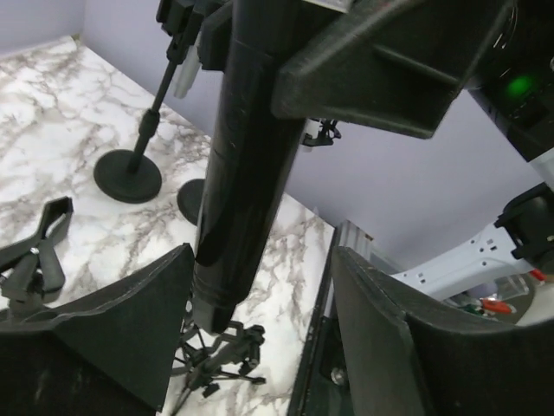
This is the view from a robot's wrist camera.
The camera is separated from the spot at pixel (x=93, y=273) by 461 mm.
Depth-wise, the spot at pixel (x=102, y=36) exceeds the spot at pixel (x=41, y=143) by 212 mm.
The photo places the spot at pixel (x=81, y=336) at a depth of 63 mm.
